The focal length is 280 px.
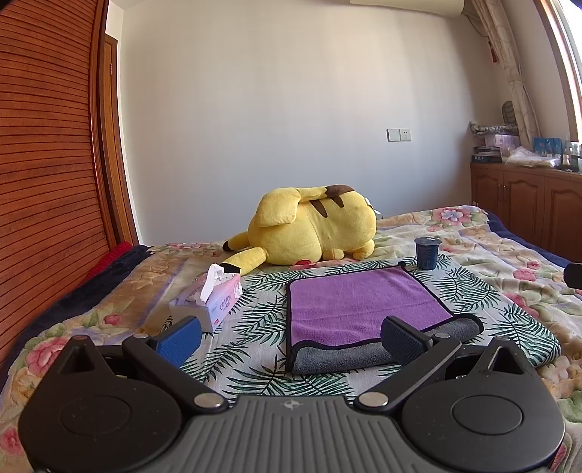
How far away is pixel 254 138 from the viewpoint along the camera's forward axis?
172.8 cm

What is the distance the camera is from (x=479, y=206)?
5.541 ft

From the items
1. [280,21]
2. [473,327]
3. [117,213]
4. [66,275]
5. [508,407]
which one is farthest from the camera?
[280,21]

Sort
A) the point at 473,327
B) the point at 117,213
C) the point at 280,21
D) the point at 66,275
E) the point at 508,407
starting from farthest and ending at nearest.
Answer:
the point at 280,21 → the point at 117,213 → the point at 66,275 → the point at 473,327 → the point at 508,407

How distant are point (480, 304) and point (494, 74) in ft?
7.347

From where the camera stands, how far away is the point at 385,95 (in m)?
1.642

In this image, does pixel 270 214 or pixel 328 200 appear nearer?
pixel 270 214

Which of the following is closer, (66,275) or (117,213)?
(66,275)

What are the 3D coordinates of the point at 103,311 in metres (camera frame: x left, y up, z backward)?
(0.442, -0.169, -0.531)

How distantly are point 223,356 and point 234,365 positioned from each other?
34 millimetres

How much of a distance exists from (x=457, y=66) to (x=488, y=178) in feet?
2.945

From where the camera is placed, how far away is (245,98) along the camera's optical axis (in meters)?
1.658

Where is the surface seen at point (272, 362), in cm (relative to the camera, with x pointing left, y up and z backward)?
(2.7, -18.1, -37.2)

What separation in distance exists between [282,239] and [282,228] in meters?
0.029

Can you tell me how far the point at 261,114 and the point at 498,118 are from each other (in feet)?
6.055

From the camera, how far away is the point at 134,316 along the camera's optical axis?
1.783 feet

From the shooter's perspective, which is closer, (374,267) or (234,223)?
(374,267)

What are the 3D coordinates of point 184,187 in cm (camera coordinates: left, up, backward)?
(72.7, 34.5, -180.5)

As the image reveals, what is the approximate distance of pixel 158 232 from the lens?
1890mm

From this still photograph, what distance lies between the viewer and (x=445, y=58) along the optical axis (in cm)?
153.1

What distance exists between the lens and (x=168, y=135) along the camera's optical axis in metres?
1.711

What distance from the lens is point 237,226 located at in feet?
6.171

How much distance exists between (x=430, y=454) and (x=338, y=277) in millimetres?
605
